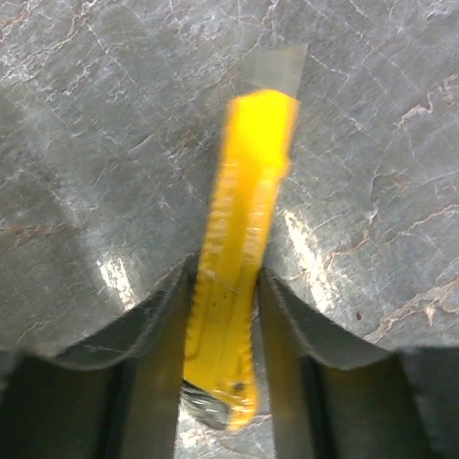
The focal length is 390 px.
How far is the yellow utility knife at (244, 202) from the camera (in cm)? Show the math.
True span ≈ 14.8 cm
Opposite edges: (214, 426), (265, 52)
Span in pixels = √((265 - 214)² + (426 - 52)²) = 377 px
Depth = focal length · true span / span in pixels = 390 · 14.8 / 377 = 15.3 cm
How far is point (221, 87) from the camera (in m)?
0.150
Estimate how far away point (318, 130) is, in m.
0.150
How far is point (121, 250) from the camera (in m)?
0.154
